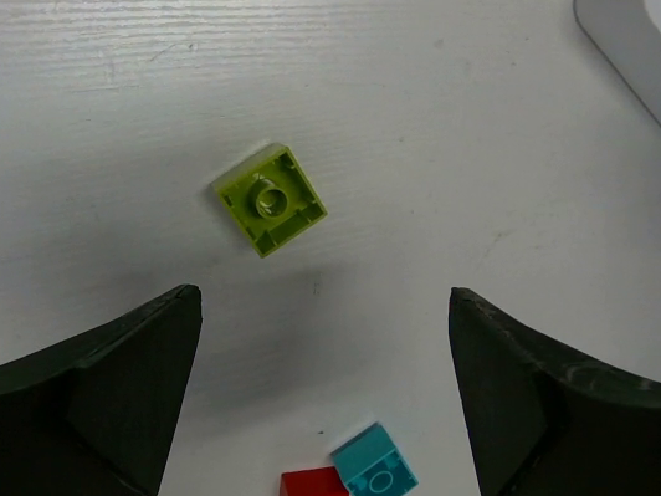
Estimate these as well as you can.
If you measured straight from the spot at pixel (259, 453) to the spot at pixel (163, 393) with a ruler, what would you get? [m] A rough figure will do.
That's roughly 0.15 m.

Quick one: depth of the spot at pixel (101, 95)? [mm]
It's about 176 mm away.

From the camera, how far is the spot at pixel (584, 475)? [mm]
Around 71 mm.

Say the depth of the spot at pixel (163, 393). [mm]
I'd estimate 117 mm.

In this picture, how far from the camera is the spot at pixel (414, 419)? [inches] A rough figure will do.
About 11 in from the camera.

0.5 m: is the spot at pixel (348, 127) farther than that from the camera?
Nope

